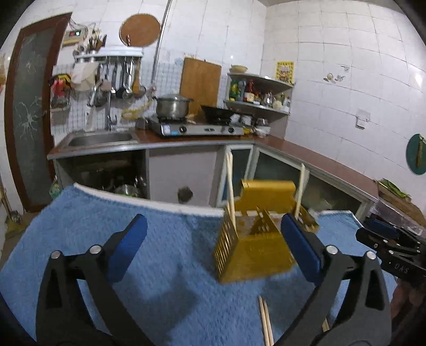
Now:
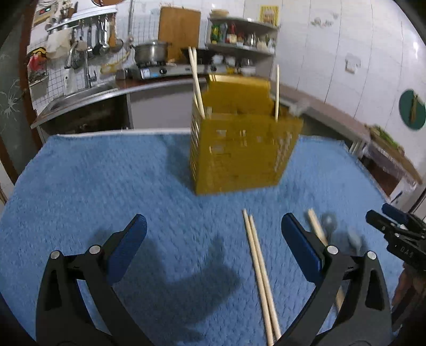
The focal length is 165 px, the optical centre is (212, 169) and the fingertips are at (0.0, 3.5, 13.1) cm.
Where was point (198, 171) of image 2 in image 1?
[225, 268]
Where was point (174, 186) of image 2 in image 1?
[200, 274]
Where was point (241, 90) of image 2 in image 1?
[268, 194]
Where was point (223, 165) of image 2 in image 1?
[246, 262]
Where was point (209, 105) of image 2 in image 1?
[239, 210]
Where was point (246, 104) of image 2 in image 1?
[271, 206]
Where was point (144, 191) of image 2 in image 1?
[172, 276]
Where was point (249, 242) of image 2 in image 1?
[262, 322]
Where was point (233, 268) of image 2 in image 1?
[248, 343]
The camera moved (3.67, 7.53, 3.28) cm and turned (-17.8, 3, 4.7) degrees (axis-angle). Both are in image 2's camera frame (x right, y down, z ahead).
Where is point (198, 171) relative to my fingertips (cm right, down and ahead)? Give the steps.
Same point in image 1: (225, 268)
Lens distortion: too large to triangulate
Depth by eye: about 22.1 cm
Right of the camera = (x - centre x) * depth / focal length = (198 - 212) * 22.1 / 165 = -1.9 cm
Down from the camera = (y - centre y) * depth / focal length = (171 - 169) * 22.1 / 165 = 0.3 cm
Offset = (right, down, depth) - fingertips = (-1.9, 0.3, 22.1) - (0.0, 3.5, 13.1) = (-1.9, -3.2, 9.0) cm
Is that point where the fingertips would close? no
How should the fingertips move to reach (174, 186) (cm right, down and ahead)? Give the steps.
Same point in image 1: (200, 274)
Lens distortion: too large to triangulate
Depth by eye: about 25.9 cm
Right of the camera = (x - centre x) * depth / focal length = (174 - 212) * 25.9 / 165 = -6.0 cm
Down from the camera = (y - centre y) * depth / focal length = (186 - 169) * 25.9 / 165 = 2.7 cm
Offset = (right, down, depth) - fingertips = (-6.0, 2.7, 25.9) - (0.0, 3.5, 13.1) = (-6.0, -0.8, 12.8) cm
Is that point where the fingertips would close? no
